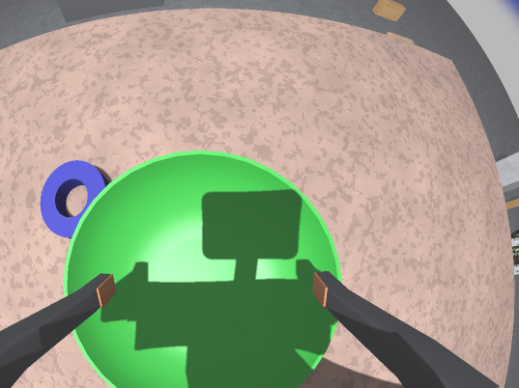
(1) Is the gripper lined up with point (221, 319) to within 2.3 cm? Return JSON.
Solution: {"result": false}
(2) For the hand to aim right at the roll of tape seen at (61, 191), up or down according to its camera? Return JSON.
Solution: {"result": "up"}
(3) How far is point (144, 172) laterally from where the fingertips are (cm)? Return JSON. Count right as positive.
Solution: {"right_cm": -4.9}
(4) how much to nudge the hand left or right for the bowl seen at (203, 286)
Give it in cm. Return JSON. Count right as positive.
Solution: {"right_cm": -1.1}
